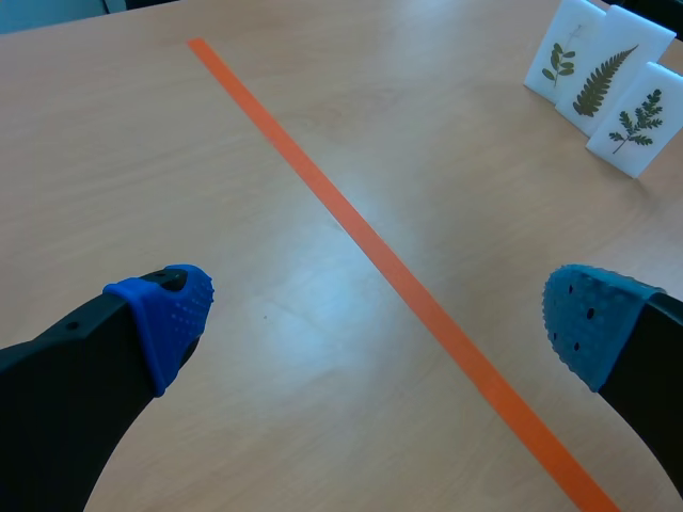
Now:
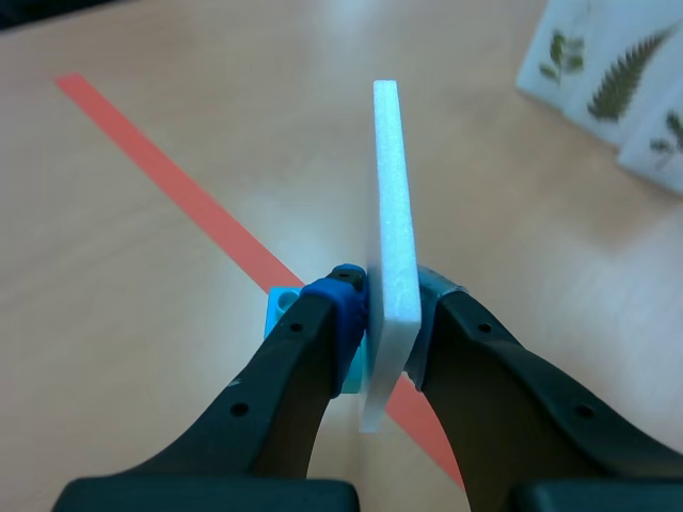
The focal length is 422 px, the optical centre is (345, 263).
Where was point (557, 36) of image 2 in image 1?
[556, 47]
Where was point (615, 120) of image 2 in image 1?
[591, 113]
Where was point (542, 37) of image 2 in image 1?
[546, 48]
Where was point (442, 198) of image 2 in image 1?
[441, 150]
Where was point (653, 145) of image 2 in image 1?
[611, 135]
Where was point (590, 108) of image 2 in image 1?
[575, 103]
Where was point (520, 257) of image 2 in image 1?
[487, 193]
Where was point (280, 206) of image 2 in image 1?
[329, 140]
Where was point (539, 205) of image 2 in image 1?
[511, 163]
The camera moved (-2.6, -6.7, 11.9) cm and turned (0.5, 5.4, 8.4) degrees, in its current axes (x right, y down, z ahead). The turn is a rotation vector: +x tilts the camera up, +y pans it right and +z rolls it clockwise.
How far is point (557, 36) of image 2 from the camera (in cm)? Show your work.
Same point in image 1: (556, 47)
Lens distortion: small
With the camera's turn undone = (556, 47) rotated by (-0.5, -5.4, -8.4) degrees = (476, 35)
Parallax in x = 476 - 557 = -81 px
Pixels from centre = 476 - 345 = 131 px
Depth = (focal length × move right - pixels from centre × move ahead) / parallax = (422 × (-2.6) - 131 × 11.9) / (-81) = (-1097.2 - 1558.9) / (-81) = -2656.1 / (-81) = 32.8 cm
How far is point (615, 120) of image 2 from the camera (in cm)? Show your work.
Same point in image 1: (591, 113)
Lens distortion: small
With the camera's turn undone = (591, 113) rotated by (-0.5, -5.4, -8.4) degrees = (517, 94)
Parallax in x = 517 - 615 = -98 px
Pixels from centre = 517 - 345 = 172 px
Depth = (focal length × move right - pixels from centre × move ahead) / parallax = (422 × (-2.6) - 172 × 11.9) / (-98) = (-1097.2 - 2046.8) / (-98) = -3144 / (-98) = 32.1 cm
